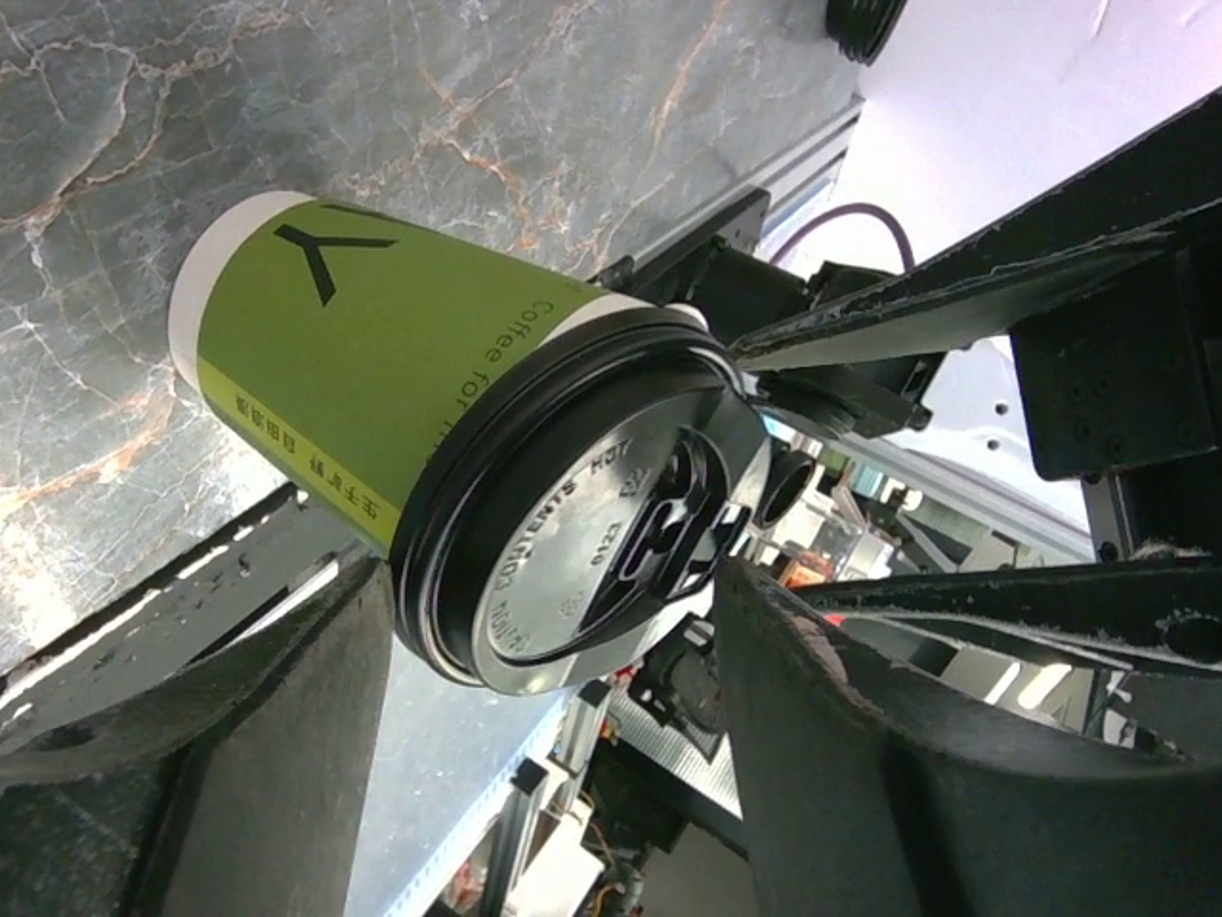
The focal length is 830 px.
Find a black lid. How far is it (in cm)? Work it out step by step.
Position in the image: (583, 501)
Endpoints: (434, 664), (721, 352)
Span in the image = √((721 − 434)² + (664 − 352)²) = 424 px
Real span ≈ 8.2 cm
Distance from the camera = focal length × real span / span in the image = 830 × 8.2 / 424 = 16.1 cm
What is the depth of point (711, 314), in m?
0.47
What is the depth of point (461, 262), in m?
0.18
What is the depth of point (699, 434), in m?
0.16
